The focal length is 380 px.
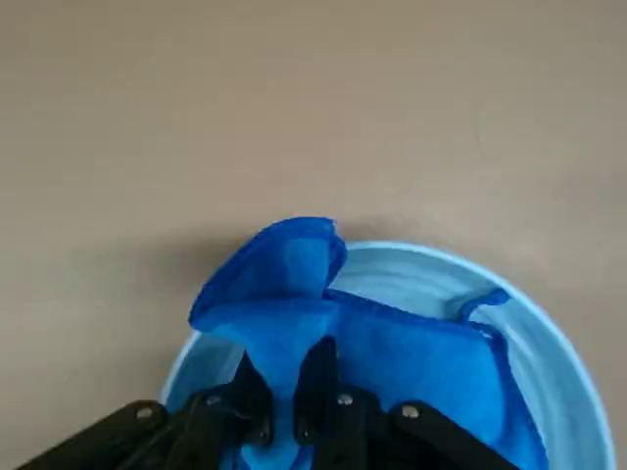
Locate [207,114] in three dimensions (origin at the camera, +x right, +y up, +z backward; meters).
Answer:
(-0.057, 0.065, -0.197)

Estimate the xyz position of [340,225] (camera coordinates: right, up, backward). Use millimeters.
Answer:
(12, 7, -192)

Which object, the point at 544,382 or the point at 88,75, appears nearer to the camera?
the point at 544,382

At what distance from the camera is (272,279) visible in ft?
0.471

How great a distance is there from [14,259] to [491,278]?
0.778 ft

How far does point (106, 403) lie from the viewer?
0.193m

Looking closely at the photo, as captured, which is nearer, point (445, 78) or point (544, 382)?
point (544, 382)

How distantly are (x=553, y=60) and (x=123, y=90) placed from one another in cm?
22.2

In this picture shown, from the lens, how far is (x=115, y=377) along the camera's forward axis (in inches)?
7.61

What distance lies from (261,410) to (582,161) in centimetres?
19.0

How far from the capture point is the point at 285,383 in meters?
0.120

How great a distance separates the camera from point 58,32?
20.2 cm

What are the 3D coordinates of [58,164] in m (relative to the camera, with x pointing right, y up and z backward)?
(-0.137, 0.040, -0.199)

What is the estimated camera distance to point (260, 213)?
0.636 feet

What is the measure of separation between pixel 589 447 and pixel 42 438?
260mm

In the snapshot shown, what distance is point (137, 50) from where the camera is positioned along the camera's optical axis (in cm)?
20.0

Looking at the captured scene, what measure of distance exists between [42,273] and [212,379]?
0.351 feet

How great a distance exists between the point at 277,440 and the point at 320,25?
0.191 metres

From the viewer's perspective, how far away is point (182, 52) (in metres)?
0.199

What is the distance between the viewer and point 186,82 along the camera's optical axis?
0.650 ft
